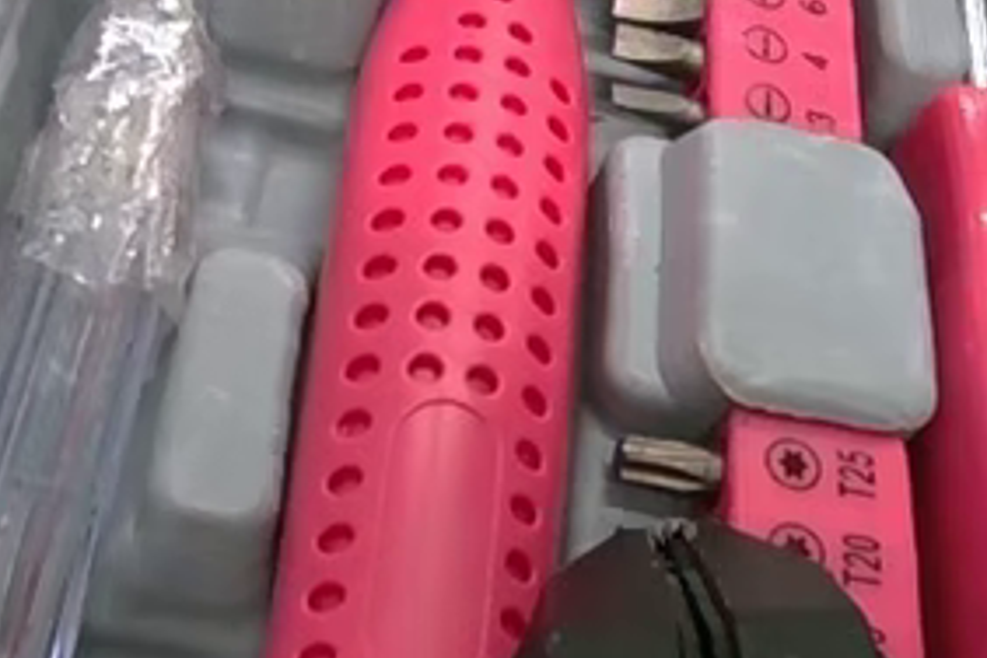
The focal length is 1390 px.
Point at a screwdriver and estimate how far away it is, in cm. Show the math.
Pixel: (439, 379)
Opposite edges: (318, 322), (575, 372)
Span in pixels = √((575 − 318)² + (372 − 322)²) = 262 px
Real span ≈ 2.0 cm
Distance = focal length × real span / span in pixels = 1390 × 2.0 / 262 = 10.6 cm
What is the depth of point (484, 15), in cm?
11.9
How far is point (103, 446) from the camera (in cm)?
9.7
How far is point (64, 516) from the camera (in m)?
0.09
